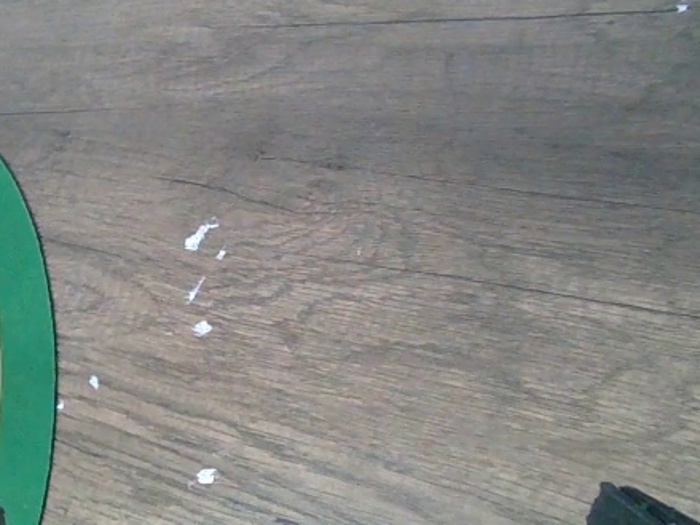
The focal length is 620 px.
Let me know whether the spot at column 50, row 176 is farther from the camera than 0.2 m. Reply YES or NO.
YES.
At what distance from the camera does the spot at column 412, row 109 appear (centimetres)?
Roughly 28.8 cm from the viewpoint.
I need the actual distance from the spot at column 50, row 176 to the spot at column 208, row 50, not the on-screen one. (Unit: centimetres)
About 11.4 cm.
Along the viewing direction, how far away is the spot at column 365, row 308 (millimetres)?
266 mm from the camera.
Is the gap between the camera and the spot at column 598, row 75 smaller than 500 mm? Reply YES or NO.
YES.
